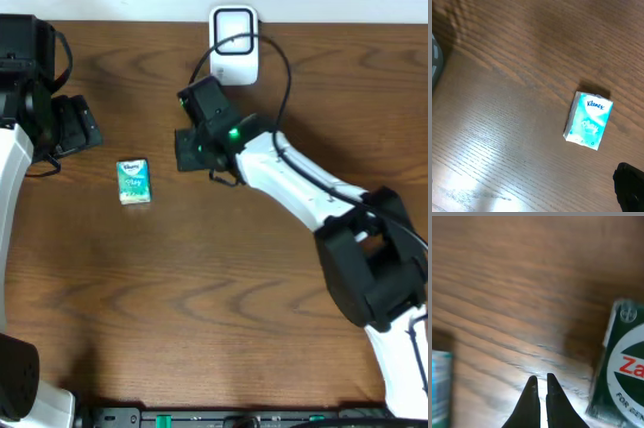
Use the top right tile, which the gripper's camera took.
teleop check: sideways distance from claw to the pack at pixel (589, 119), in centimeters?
Right by 9.8 centimeters.
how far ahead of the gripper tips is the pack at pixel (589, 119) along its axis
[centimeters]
Approximately 16.8 centimeters.
